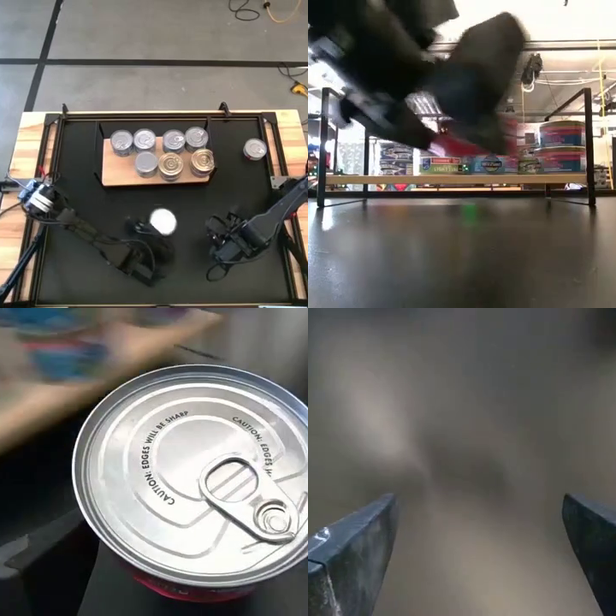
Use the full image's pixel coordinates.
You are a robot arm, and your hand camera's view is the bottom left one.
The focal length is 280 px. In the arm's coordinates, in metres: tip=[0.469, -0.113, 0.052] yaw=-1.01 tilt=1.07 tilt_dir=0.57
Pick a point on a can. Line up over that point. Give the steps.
Can: at (209, 475)
Going straight down, the gripper lands at: (201, 513)
Gap right in the picture ~ 0.001 m
Gap up in the picture ~ -0.003 m
Picture right, in the arm's axes = (cos(yaw), sin(yaw)) = (cos(-1.01), sin(-1.01)) = (0.532, -0.847)
Picture up, in the arm's axes = (-sin(yaw), cos(yaw)) = (0.847, 0.532)
Move = gap right * picture right + gap up * picture up = 0.001 * (0.532, -0.847) + (-0.003) * (0.847, 0.532) = (-0.002, -0.002) m
New position = tip + move = (0.469, -0.113) + (-0.002, -0.002) = (0.467, -0.115) m
Distance to move = sqrt((-0.002)**2 + (-0.002)**2) = 0.003 m
Already lined up (within 0.02 m)? 0.003 < 0.02, so yes
